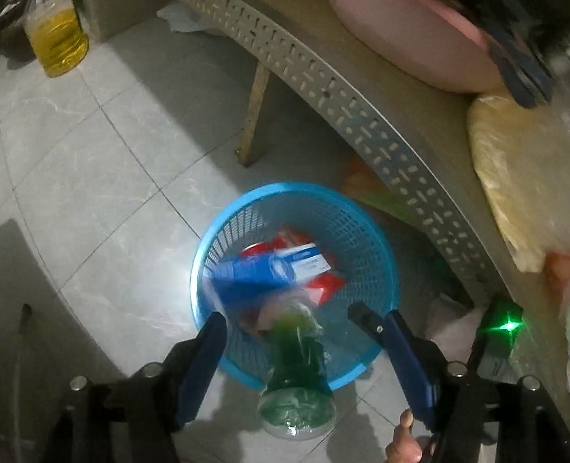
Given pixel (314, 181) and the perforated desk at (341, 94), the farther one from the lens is pixel (314, 181).
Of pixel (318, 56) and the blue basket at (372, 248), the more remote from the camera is the blue basket at (372, 248).
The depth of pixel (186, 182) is 52 centimetres.
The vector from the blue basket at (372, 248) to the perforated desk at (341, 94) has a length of 21 centimetres.
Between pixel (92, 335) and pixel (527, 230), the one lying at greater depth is pixel (92, 335).
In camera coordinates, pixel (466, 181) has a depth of 21 centimetres.
